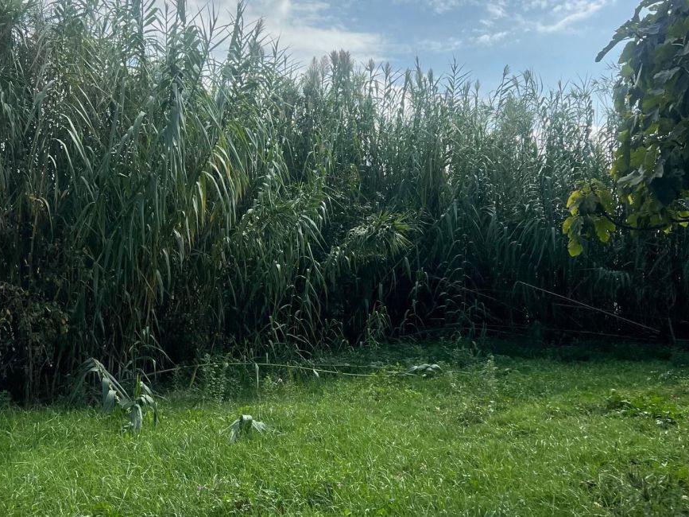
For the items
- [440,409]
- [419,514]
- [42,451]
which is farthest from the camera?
[440,409]

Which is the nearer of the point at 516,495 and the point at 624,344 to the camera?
the point at 516,495

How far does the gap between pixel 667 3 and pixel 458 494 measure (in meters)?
2.31

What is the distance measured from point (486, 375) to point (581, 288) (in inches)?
116

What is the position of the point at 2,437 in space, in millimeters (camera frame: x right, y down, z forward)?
(-2019, 1054, 3907)

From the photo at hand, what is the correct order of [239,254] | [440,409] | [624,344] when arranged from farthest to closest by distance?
[624,344] > [239,254] > [440,409]

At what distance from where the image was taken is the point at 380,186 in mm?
7842

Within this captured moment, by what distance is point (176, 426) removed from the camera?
164 inches

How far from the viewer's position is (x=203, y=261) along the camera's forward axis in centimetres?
538

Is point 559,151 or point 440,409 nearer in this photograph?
point 440,409

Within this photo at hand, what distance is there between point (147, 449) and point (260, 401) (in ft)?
4.64

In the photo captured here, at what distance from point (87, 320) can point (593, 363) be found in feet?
15.3

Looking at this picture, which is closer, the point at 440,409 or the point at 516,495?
the point at 516,495

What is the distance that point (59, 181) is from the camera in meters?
4.80

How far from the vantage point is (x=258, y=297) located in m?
6.11

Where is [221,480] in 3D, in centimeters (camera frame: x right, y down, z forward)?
(-59, 107, 319)

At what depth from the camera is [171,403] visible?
15.8ft

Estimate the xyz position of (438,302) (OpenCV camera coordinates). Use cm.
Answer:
(110, 52, 781)

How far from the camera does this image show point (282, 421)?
422 centimetres

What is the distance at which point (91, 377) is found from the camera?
4.92m

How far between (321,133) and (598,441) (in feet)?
14.9

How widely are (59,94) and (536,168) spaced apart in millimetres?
5246

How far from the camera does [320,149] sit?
6.85 metres
